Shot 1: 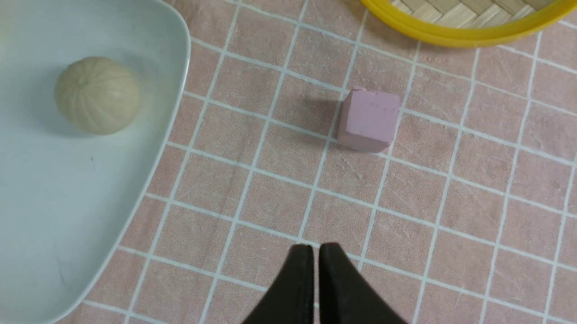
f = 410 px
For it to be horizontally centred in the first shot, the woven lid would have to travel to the left.
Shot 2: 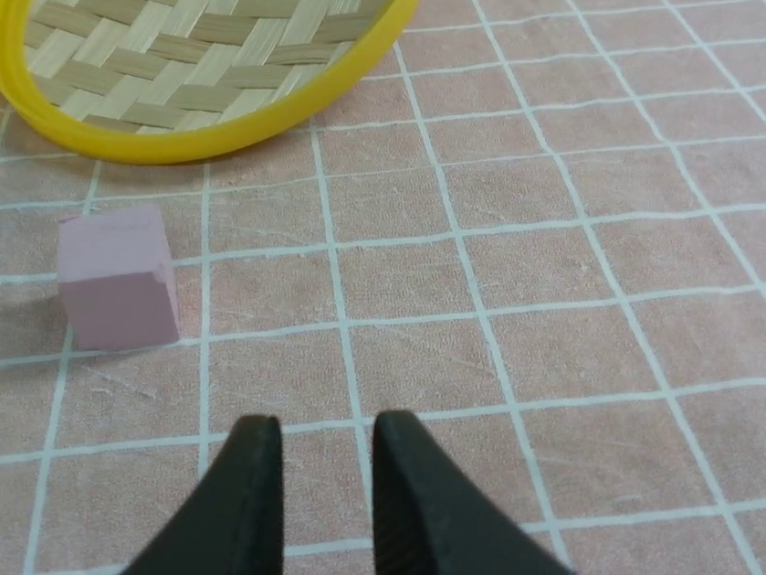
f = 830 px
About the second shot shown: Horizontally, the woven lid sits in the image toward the left.
